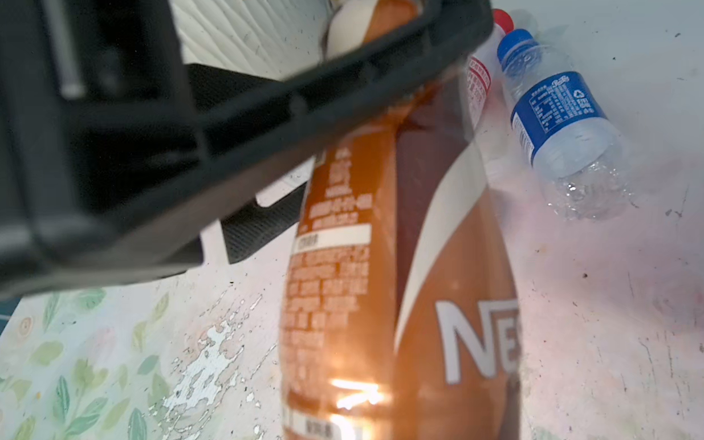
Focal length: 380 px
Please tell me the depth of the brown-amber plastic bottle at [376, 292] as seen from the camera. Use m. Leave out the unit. 0.066
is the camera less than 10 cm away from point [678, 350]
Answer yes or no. no
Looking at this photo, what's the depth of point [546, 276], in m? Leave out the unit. 0.261
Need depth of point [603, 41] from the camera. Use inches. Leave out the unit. 12.0
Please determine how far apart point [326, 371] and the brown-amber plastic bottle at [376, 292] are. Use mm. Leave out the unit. 15
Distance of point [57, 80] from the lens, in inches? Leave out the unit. 1.9
